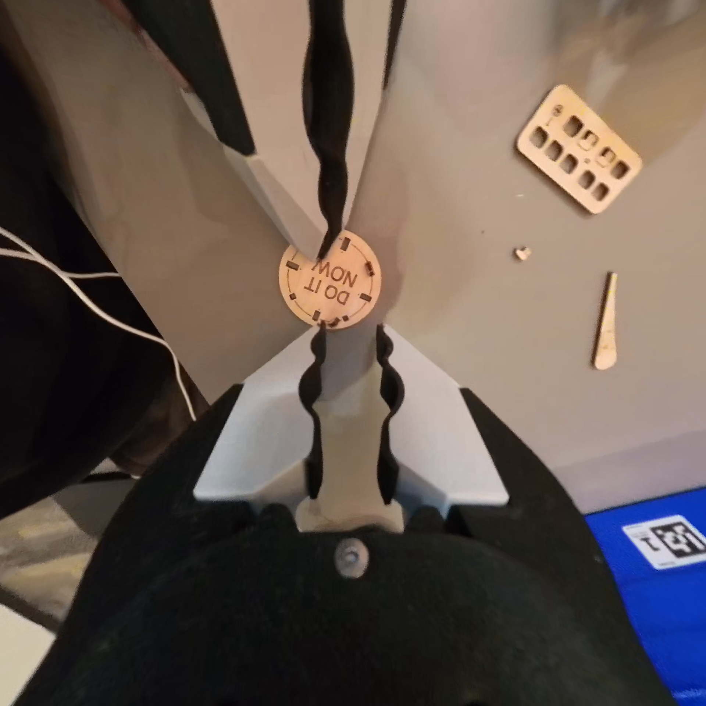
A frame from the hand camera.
depth reading for the surface at 156,81 ... 119mm
the surface at 527,212 depth (from camera) ... 141mm
camera-to-surface at 85,424 distance ... 193mm
the surface at 593,147 z-depth ... 126mm
the surface at 293,256 depth estimate ... 149mm
the surface at 239,188 camera depth ... 137mm
the surface at 527,212 → the surface at 593,147 length ... 32mm
